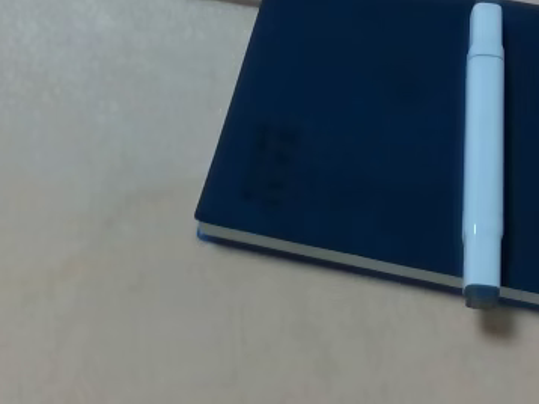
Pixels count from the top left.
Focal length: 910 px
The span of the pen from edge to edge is 1.6 cm.
